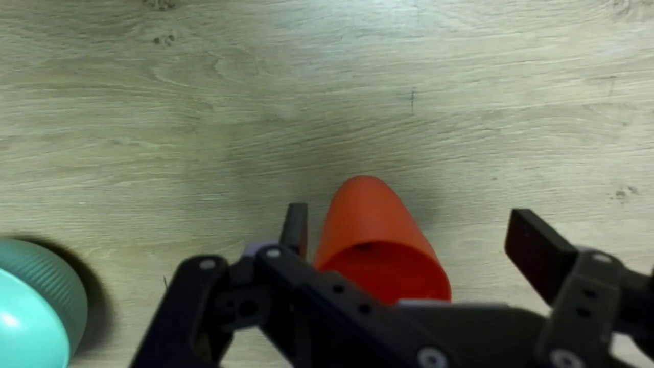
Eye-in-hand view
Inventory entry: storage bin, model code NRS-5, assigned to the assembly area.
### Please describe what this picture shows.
The picture shows a view from above of a black gripper over a light wood-grain surface, with a red-orange cup-shaped object near its jaws and a teal rounded object at the lower left.

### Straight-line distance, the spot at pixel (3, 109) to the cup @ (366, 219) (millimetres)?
309

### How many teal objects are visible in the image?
One teal object.

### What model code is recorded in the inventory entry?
NRS-5

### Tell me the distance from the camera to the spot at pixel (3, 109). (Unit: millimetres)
306

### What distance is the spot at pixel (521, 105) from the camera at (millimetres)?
297

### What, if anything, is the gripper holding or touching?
The gripper's jaws are open around a red-orange cup-shaped object, and it is not clear whether they are touching it.

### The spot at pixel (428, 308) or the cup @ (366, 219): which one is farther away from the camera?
cup @ (366, 219)

